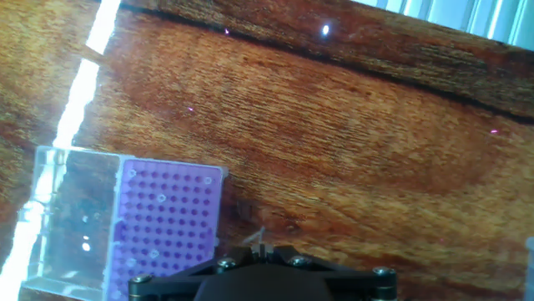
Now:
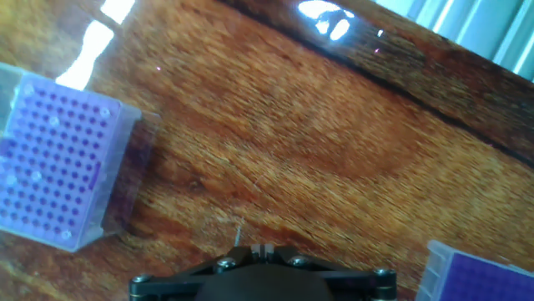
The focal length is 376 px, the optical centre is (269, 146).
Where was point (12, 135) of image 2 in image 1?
[123, 219]
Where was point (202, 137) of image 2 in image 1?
[289, 181]
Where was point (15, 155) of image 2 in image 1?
[129, 237]
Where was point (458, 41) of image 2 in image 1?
[514, 42]
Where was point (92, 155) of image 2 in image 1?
[203, 223]
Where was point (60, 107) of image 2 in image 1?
[163, 183]
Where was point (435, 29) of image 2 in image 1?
[489, 35]
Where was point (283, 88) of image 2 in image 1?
[357, 119]
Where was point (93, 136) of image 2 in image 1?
[200, 205]
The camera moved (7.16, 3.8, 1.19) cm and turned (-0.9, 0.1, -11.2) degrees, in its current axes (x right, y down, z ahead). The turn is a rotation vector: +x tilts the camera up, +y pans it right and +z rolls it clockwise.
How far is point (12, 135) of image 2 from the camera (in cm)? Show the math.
In image 1: (123, 219)
Lens distortion: small
Without the rotation = (123, 219) rotated by (0.9, -0.1, 11.2) degrees = (112, 183)
Parallax in x = 112 - 12 = 100 px
Pixels from centre = 112 - 269 = -157 px
Depth = (focal length * move right - pixels from centre * move ahead) / parallax = (376 * 7.16 - (-157) * 1.19) / 100 = (2692.16 - (-186.83)) / 100 = 2878.99 / 100 = 28.8 cm
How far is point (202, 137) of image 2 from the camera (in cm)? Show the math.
In image 1: (289, 181)
Lens distortion: small
Without the rotation = (289, 181) rotated by (0.9, -0.1, 11.2) degrees = (282, 178)
Parallax in x = 282 - 202 = 80 px
Pixels from centre = 282 - 269 = 13 px
Depth = (focal length * move right - pixels from centre * move ahead) / parallax = (376 * 7.16 - 13 * 1.19) / 80 = (2692.16 - 15.47) / 80 = 2676.69 / 80 = 33.5 cm
